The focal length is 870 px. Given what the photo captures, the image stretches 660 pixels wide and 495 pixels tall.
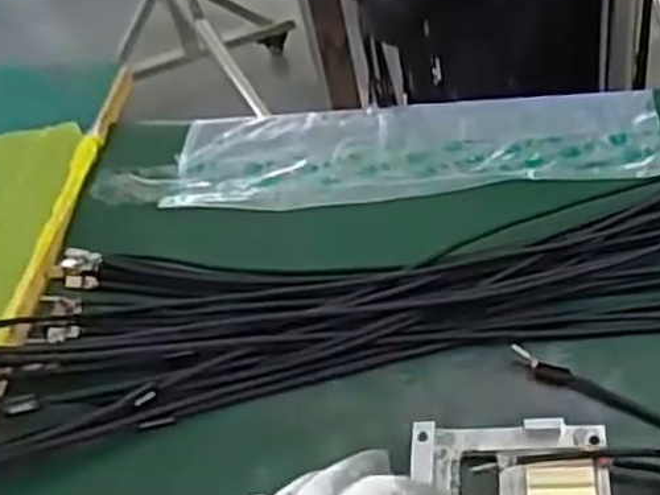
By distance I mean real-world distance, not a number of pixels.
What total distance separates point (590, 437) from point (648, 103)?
30.0cm

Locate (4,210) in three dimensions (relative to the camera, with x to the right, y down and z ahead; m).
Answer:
(-0.213, -0.021, 0.634)

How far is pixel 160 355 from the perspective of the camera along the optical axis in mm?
523

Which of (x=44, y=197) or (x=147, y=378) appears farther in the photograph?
(x=44, y=197)

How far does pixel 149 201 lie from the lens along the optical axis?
619 millimetres

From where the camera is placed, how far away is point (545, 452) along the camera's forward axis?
424mm

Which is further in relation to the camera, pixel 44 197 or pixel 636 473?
pixel 44 197

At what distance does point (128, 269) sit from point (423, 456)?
249mm

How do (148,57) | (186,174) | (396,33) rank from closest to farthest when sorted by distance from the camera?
(186,174)
(396,33)
(148,57)

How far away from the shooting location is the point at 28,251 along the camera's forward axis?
603 mm

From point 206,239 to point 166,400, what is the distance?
13.1 cm

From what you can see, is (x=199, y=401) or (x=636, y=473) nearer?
(x=636, y=473)

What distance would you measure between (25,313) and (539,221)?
319mm

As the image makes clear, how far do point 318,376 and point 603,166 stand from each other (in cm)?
25.0

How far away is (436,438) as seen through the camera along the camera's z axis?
43.8cm

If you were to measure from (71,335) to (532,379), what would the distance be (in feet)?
0.913

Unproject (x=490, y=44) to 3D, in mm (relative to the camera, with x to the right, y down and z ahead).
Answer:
(147, -184, 803)

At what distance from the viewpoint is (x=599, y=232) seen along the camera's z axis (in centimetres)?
52.2

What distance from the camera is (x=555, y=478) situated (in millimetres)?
413

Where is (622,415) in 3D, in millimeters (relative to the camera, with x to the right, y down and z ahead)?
(154, 88, 437)

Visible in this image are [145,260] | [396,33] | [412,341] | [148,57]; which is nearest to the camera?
[412,341]

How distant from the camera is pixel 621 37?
2.595 ft

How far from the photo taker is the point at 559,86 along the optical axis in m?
0.824
